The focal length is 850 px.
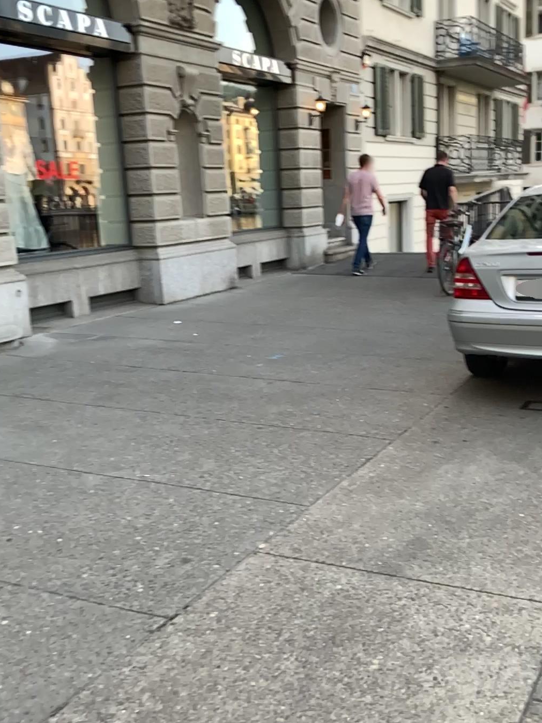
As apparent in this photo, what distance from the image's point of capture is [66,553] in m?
3.56

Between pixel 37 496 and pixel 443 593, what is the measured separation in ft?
6.94

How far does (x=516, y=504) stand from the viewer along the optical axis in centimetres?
382

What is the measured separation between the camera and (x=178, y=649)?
9.10 ft

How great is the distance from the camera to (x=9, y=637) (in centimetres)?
291

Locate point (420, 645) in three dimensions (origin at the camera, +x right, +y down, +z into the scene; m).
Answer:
(0.47, 0.91, 2.70)

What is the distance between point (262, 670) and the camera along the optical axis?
8.64ft

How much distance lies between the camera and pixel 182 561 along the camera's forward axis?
11.3ft

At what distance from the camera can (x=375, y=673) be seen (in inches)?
101

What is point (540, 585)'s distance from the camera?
3.04 m

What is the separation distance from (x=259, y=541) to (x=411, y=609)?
2.82 ft

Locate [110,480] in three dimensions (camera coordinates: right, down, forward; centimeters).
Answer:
(-82, 61, 438)

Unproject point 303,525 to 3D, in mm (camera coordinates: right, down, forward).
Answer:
(141, 720, 3737)

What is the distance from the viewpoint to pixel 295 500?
4.02 m
